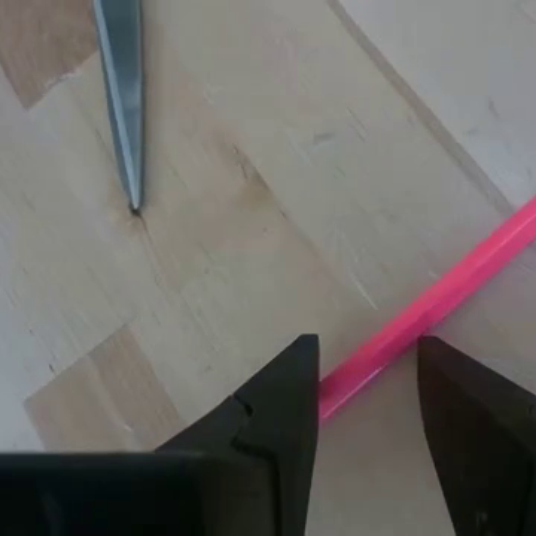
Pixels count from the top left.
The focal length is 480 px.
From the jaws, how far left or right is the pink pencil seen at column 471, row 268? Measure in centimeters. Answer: 2.3 cm right.
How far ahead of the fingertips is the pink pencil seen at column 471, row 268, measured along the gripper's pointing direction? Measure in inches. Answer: About 0.3 in.
